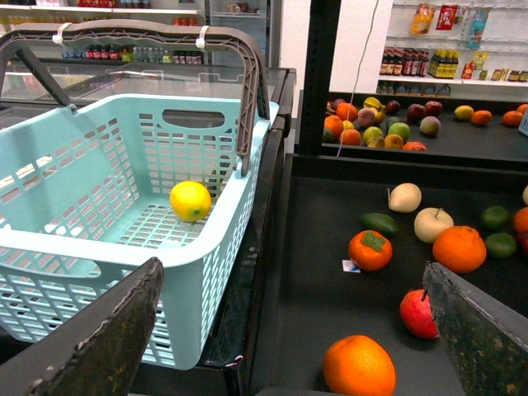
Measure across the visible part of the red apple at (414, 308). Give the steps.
Actual size ≈ 7.2 cm
Endpoints: (410, 292), (423, 337)
Size in the image = √((423 − 410)² + (337 − 292)²) = 47 px
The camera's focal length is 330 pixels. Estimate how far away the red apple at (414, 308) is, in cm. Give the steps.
Depth = focal length × actual size ÷ size in the image = 330 × 7.2 ÷ 47 = 50.6 cm
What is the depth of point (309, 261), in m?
0.703
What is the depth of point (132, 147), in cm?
55.4
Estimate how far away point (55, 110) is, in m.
0.417
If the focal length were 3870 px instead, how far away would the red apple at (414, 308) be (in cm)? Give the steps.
Depth = focal length × actual size ÷ size in the image = 3870 × 7.2 ÷ 47 = 592.9 cm
